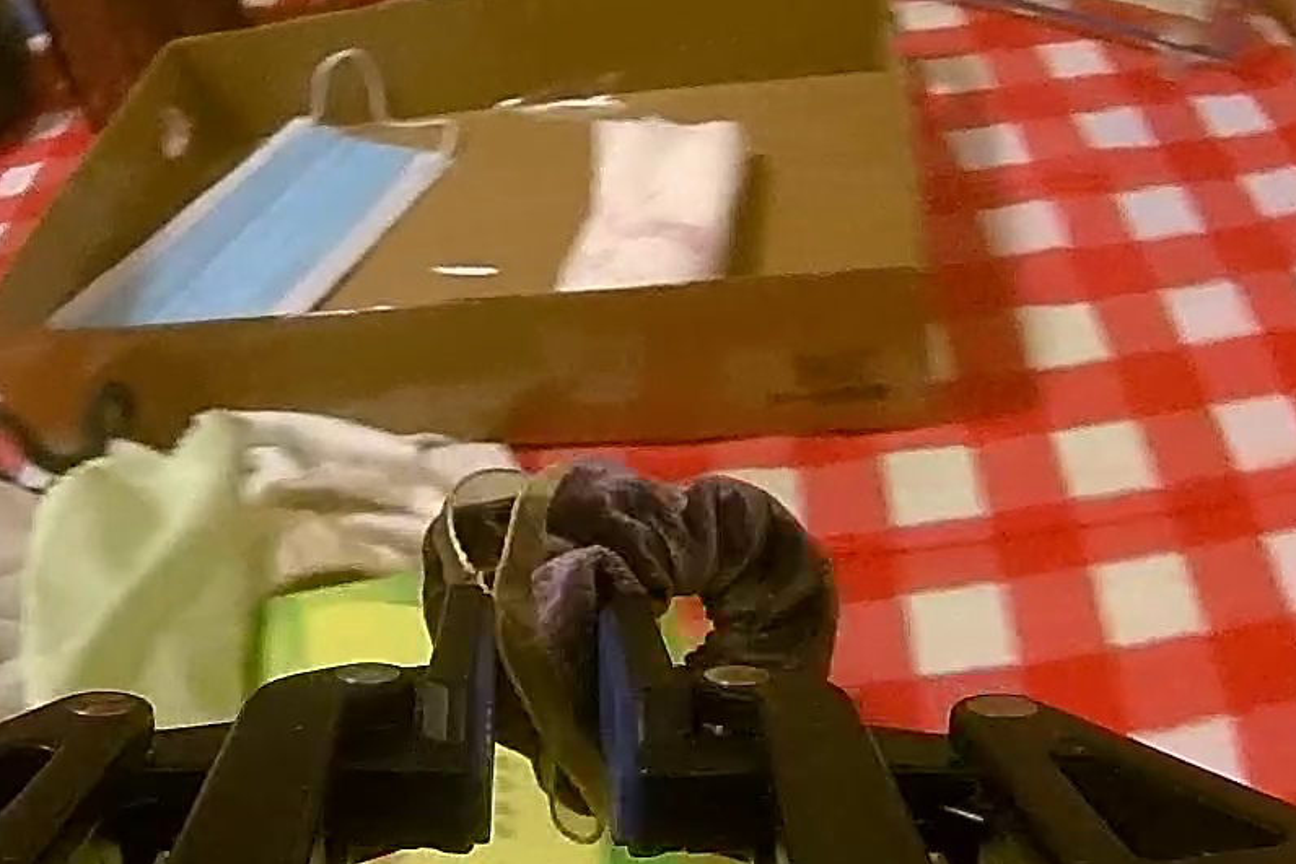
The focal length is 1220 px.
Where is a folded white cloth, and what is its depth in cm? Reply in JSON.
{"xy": [652, 179], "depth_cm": 45.7}
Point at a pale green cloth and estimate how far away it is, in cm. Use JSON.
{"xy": [140, 571], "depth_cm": 26.0}
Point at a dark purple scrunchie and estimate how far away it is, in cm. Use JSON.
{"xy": [710, 537], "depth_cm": 12.7}
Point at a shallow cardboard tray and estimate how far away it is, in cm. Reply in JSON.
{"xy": [481, 360], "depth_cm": 37.4}
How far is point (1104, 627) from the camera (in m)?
0.301
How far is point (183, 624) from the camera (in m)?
0.262
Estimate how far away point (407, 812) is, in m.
0.087
